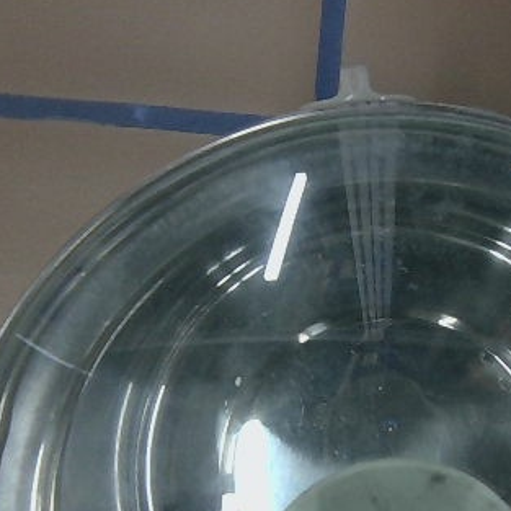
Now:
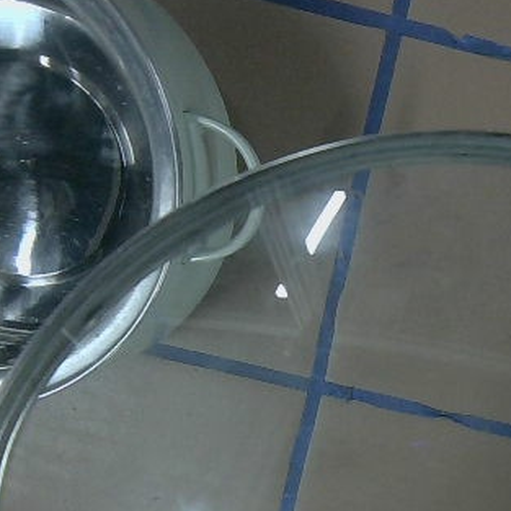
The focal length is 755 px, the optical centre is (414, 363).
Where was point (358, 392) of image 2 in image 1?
out of view
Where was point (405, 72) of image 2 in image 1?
out of view
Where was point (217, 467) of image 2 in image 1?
out of view
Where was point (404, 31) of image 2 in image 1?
out of view
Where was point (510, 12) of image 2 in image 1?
out of view
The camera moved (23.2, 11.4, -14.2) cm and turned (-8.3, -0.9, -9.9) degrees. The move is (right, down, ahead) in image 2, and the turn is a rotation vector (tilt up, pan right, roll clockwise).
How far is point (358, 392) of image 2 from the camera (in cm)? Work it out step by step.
Match in image 1: out of view, so can't triangulate
Depth ≈ 52.5 cm
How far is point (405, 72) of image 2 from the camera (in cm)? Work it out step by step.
Match in image 1: out of view, so can't triangulate
Depth ≈ 47.2 cm
